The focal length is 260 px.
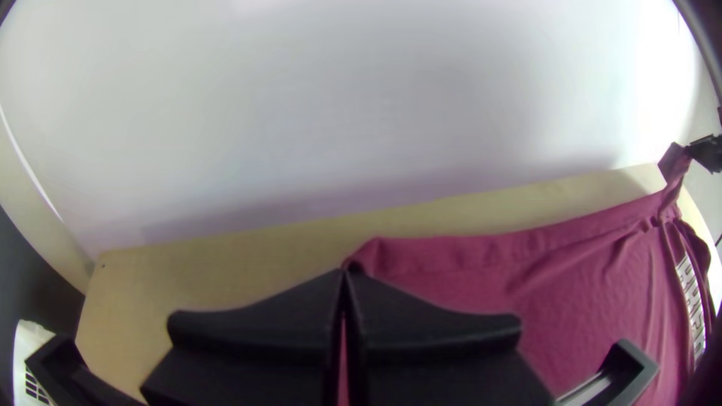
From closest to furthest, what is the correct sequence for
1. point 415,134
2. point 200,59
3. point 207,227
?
point 200,59 < point 415,134 < point 207,227

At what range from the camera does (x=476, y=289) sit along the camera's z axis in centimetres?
17.4

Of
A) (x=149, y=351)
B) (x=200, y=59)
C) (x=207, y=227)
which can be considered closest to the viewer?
(x=149, y=351)

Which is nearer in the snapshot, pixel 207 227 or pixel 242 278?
pixel 242 278

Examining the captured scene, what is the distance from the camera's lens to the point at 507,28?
0.699 feet

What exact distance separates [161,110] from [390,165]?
316mm

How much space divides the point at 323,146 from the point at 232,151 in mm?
118

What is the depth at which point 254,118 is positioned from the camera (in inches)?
11.05

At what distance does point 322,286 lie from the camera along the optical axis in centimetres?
7.6

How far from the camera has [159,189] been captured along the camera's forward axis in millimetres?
329

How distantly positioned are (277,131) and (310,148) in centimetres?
4.8

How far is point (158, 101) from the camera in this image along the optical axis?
0.777 feet

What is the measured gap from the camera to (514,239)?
0.19 metres

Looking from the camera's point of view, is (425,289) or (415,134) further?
(415,134)

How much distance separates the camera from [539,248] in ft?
0.59

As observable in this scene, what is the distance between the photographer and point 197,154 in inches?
11.87

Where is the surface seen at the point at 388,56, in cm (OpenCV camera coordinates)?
(5.0, -16.5, 24.5)

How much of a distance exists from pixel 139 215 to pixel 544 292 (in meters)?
0.57

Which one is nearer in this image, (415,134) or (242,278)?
(242,278)

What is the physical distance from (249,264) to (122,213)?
35.3cm

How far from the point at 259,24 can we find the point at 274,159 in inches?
6.77

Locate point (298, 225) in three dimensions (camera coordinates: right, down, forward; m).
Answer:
(-0.041, 0.017, 0.242)

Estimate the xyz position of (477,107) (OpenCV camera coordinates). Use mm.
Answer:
(181, -135, 297)
